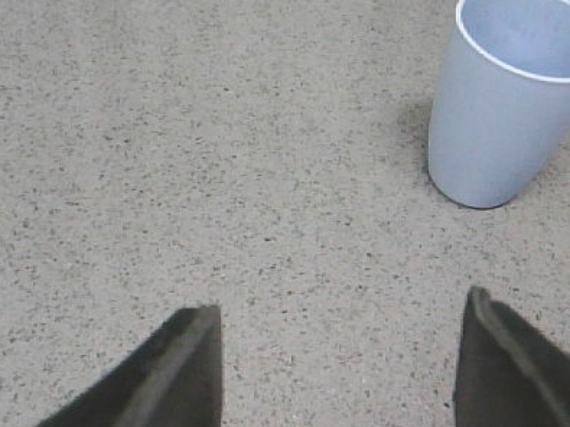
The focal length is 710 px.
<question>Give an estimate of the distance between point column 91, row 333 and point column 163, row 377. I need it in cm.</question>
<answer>Close to 24.3 centimetres.</answer>
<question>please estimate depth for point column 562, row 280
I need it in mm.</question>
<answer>Depth: 367 millimetres.</answer>
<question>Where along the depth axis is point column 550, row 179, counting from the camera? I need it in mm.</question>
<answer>The camera is 414 millimetres from point column 550, row 179.</answer>
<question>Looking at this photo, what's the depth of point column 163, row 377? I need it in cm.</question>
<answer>Roughly 9.3 centimetres.</answer>
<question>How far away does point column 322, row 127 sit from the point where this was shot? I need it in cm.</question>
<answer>Roughly 42.4 centimetres.</answer>
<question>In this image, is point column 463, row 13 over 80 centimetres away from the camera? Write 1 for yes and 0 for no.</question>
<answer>0</answer>
